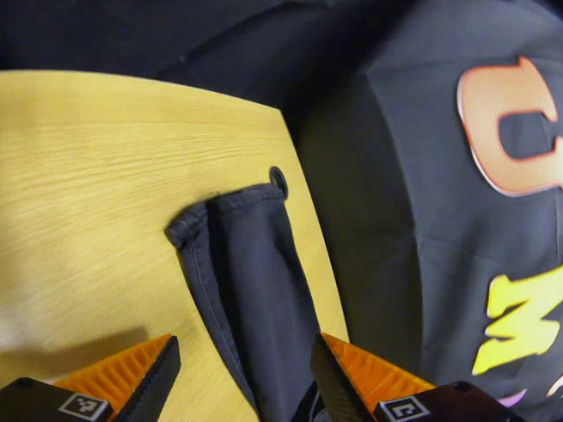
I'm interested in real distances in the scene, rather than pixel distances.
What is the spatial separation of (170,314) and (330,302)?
41.7 centimetres

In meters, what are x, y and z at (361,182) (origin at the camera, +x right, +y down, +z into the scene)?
(0.147, -0.060, 0.488)

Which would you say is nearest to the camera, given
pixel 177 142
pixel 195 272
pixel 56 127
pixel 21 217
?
pixel 21 217

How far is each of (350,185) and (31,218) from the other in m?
0.479

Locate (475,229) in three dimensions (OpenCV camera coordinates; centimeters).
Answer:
(37.5, 2.9, 43.2)

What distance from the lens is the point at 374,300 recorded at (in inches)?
21.20

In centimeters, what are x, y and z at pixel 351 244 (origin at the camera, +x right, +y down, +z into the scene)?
(13.9, 7.3, 53.0)

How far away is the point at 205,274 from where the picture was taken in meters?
0.198

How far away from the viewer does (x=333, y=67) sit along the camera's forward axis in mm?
444

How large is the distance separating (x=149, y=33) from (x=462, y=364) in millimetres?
1101

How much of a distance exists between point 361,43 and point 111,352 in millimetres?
585

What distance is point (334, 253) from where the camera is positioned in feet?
1.810

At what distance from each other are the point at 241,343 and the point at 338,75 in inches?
19.57

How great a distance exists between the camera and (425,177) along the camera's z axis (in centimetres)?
44.3

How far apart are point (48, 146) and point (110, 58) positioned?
0.481 metres

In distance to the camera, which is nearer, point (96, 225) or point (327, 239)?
point (96, 225)

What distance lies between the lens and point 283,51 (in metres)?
0.463

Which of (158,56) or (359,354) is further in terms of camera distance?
(158,56)

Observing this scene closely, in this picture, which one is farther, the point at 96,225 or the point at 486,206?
the point at 486,206

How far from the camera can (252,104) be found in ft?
1.324

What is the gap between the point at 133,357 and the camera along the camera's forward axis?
0.316ft

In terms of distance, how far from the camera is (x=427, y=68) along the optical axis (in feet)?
1.258

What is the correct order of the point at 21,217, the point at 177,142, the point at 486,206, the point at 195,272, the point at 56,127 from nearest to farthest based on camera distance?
the point at 21,217, the point at 56,127, the point at 195,272, the point at 177,142, the point at 486,206
